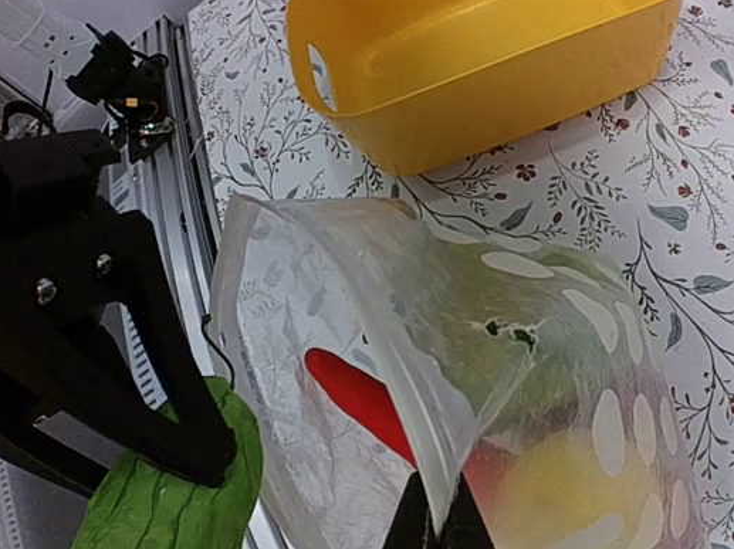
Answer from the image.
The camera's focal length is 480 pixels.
Q: What's the horizontal offset of the food at [159, 528] from the tool tip in this view? Roughly is fine.
A: Just about 6cm to the left.
Q: What's the z-distance of the food at [159, 528] from the camera? Roughly is fine.
A: Roughly 9cm.
